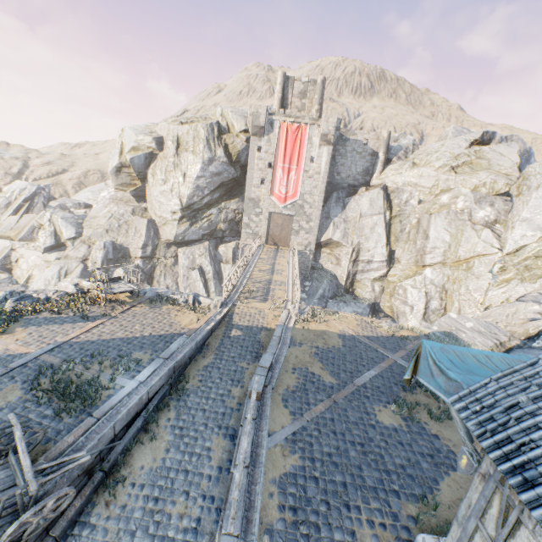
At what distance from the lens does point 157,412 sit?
9500 millimetres

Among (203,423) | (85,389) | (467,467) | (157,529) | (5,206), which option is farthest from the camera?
(5,206)

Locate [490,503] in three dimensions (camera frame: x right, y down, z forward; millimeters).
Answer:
(3567, 3773, 4398)

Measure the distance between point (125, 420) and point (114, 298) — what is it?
8.49m

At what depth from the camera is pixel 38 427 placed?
6.20 metres

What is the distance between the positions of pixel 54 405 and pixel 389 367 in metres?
12.1

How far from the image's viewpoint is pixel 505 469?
3736 millimetres

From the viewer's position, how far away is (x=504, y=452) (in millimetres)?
3877

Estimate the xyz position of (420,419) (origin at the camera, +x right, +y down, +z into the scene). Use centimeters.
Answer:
(491, 488, 891)

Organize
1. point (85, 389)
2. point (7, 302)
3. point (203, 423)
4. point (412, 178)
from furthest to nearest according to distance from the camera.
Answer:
point (412, 178) > point (7, 302) > point (203, 423) > point (85, 389)

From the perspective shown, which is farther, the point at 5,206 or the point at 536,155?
the point at 536,155

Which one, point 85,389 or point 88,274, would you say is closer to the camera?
point 85,389

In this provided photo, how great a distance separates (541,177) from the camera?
22016 millimetres

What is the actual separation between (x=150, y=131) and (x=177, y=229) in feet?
46.9

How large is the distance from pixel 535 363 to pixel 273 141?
98.7ft

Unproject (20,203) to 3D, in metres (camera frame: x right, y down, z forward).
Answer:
(-32.00, -8.61, 34.66)

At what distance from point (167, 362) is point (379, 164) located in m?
31.7

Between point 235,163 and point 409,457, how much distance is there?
3188 centimetres

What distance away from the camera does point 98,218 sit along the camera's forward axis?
34.3 meters

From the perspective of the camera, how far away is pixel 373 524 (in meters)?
5.98

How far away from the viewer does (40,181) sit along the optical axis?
154 ft

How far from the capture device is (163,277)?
32.6m

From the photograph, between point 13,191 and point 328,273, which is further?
point 13,191
